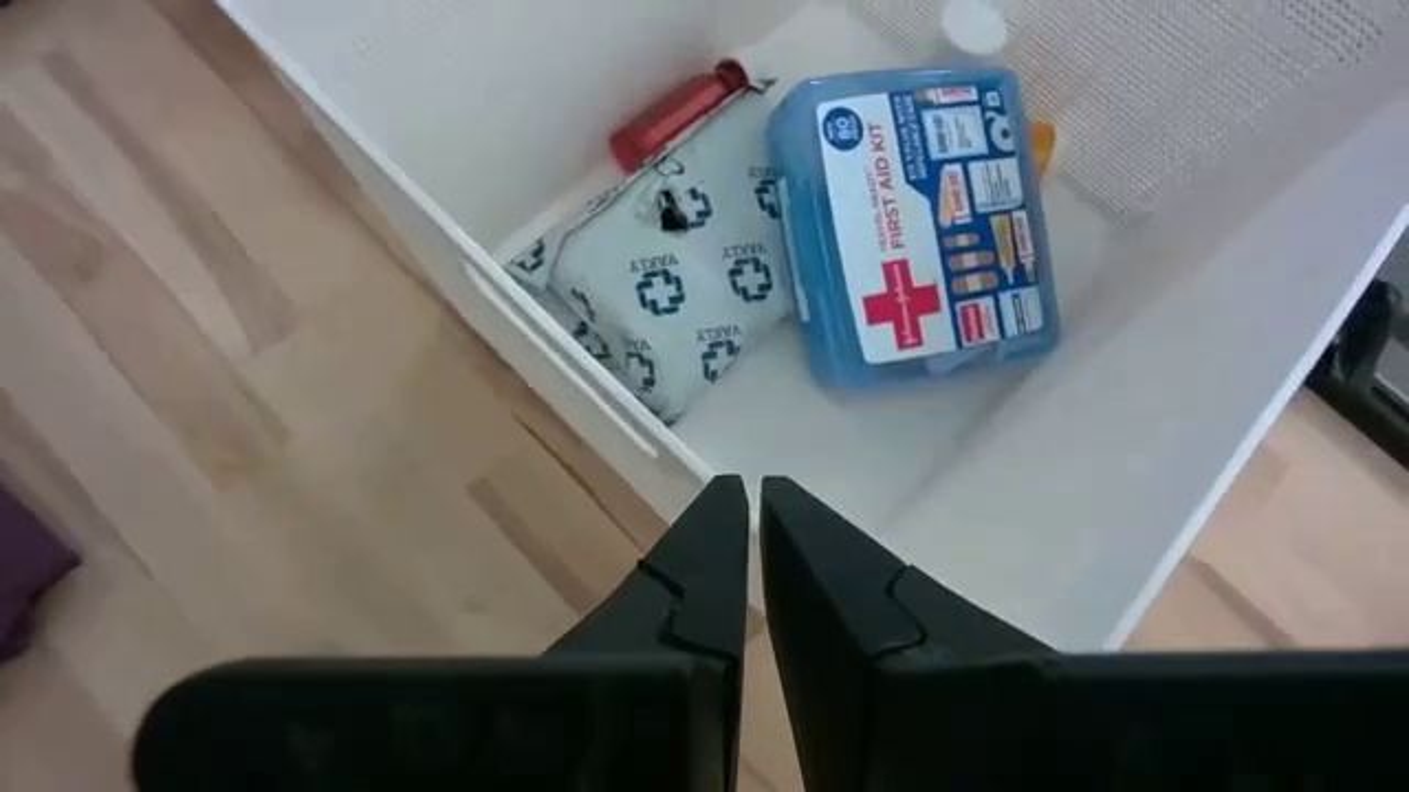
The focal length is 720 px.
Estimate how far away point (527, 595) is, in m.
0.355
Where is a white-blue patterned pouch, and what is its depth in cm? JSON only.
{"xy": [659, 287], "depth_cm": 36.0}
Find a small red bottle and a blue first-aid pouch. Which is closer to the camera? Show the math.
Small red bottle: pixel (676, 115), depth ~ 40.1 cm
Blue first-aid pouch: pixel (925, 221), depth ~ 35.9 cm
Depths: 35.9 < 40.1
Closer: blue first-aid pouch
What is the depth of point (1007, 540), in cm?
25.0
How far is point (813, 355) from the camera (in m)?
0.377
